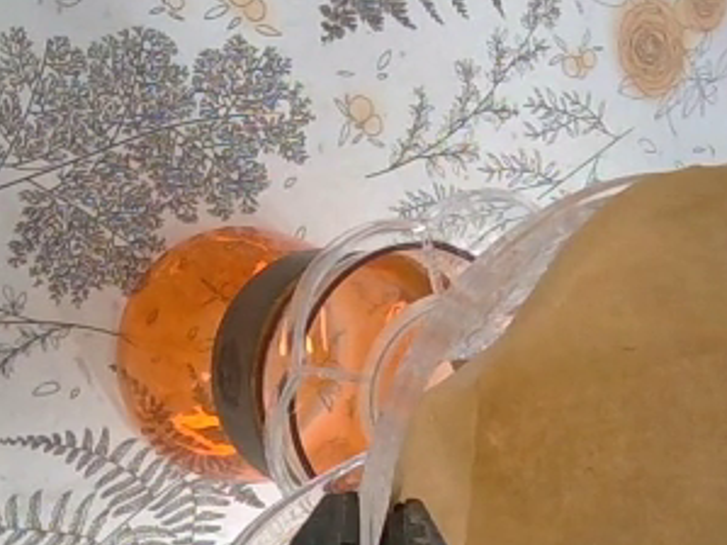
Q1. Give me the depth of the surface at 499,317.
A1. Approx. 5.5 inches.

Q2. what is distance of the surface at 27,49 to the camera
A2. Approx. 12.4 inches.

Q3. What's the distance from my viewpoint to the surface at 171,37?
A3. Approx. 13.3 inches.

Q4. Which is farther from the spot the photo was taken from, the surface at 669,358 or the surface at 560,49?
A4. The surface at 560,49.

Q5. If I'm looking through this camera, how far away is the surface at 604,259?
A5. Approx. 5.9 inches.

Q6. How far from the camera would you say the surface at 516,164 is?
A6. Approx. 16.0 inches.

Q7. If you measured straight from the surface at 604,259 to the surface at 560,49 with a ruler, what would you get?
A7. Approx. 11.2 inches.

